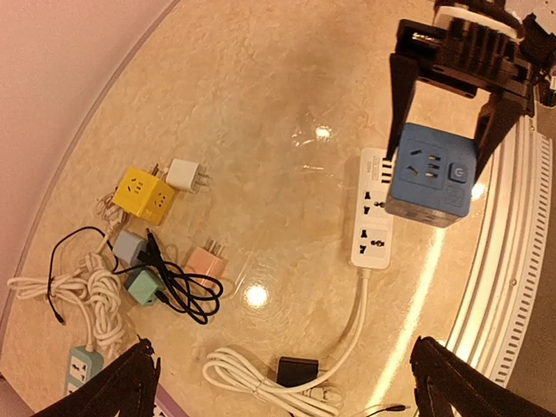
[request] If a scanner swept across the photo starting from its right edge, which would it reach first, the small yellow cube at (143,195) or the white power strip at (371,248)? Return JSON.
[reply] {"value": "the white power strip"}
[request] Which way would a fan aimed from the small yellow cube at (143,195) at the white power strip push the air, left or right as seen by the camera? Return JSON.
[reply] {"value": "right"}
